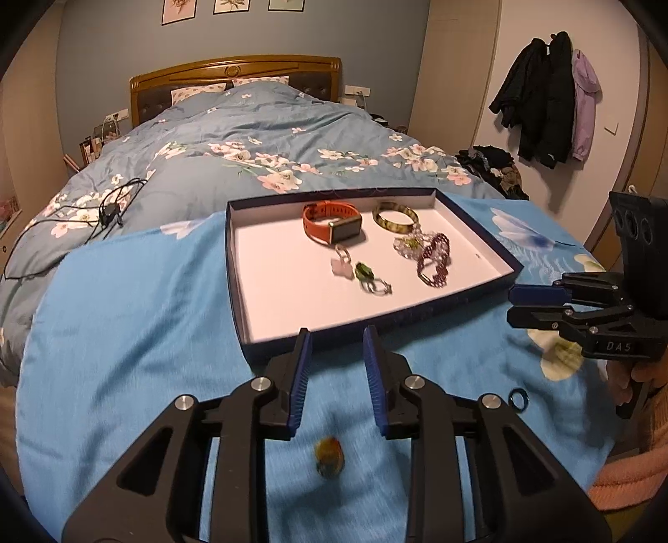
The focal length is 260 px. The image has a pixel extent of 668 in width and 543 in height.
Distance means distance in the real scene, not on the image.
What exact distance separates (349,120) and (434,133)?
1.37 metres

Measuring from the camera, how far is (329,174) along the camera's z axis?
2.207 feet

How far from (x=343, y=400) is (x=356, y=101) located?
2.54 m

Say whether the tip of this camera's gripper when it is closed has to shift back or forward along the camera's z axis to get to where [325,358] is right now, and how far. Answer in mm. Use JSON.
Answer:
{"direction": "forward", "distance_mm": 47}

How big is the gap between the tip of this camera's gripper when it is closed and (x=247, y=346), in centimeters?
5.7

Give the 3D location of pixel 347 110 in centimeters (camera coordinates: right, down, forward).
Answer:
(6.6, -92.6, 129.7)

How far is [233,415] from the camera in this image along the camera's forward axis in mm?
61

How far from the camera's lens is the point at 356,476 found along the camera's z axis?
4.54 inches

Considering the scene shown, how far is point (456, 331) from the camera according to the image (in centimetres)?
20.6

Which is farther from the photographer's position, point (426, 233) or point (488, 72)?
point (488, 72)

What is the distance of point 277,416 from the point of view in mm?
68

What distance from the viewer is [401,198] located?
347 millimetres

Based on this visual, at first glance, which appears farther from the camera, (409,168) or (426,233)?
(409,168)

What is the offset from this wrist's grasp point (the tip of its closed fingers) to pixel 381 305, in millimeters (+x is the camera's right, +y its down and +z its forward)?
(39, -3, 88)

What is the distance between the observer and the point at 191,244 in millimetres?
239

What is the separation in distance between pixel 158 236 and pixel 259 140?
72.0 cm

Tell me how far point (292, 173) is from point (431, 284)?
1.617ft

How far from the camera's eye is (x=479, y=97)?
57.19 inches

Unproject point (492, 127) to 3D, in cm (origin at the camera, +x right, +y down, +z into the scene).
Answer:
(118.1, -107.1, 146.2)

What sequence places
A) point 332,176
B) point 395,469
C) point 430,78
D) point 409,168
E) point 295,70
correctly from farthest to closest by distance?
point 430,78 > point 295,70 > point 409,168 > point 332,176 > point 395,469

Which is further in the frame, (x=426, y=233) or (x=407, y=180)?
(x=407, y=180)

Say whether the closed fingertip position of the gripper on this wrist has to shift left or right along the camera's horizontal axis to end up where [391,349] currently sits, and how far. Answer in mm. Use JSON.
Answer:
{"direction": "right", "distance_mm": 43}

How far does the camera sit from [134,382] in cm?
12.9

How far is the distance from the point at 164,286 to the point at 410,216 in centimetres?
30.6

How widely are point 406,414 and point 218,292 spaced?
18.5cm

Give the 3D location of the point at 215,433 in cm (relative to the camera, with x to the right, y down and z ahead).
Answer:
(-3.8, 5.2, 6.3)

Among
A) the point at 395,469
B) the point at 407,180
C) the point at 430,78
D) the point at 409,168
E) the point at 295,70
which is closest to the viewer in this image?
the point at 395,469
